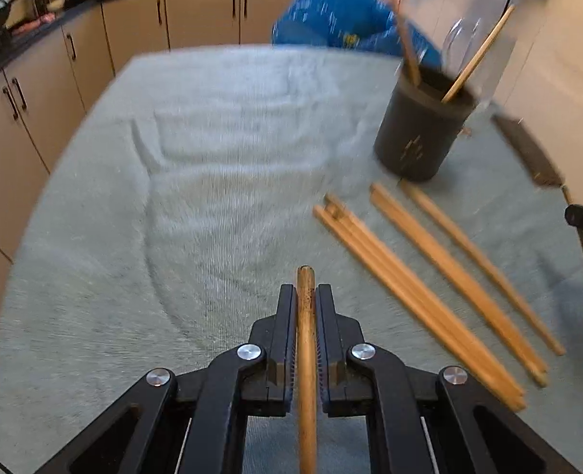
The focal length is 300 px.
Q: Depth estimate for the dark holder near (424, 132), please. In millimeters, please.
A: 229
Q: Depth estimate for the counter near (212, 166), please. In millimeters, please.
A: 269
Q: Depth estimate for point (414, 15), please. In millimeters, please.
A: 851
